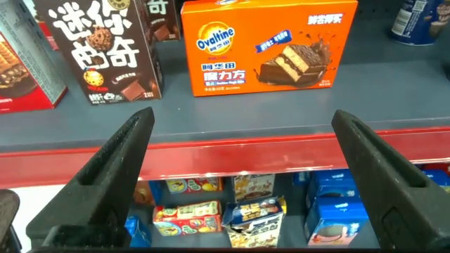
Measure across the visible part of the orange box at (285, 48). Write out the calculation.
Real span ≈ 17.2 cm
Opposite edges: (186, 48), (343, 48)
Span in pixels = 343 − 186 = 157 px
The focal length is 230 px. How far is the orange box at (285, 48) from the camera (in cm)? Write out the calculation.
Depth = focal length × real span / span in pixels = 230 × 17.2 / 157 = 25.2 cm
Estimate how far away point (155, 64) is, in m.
0.264
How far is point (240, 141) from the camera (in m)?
0.236
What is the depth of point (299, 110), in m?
0.263
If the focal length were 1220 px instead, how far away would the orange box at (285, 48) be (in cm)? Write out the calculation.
Depth = focal length × real span / span in pixels = 1220 × 17.2 / 157 = 133.7 cm
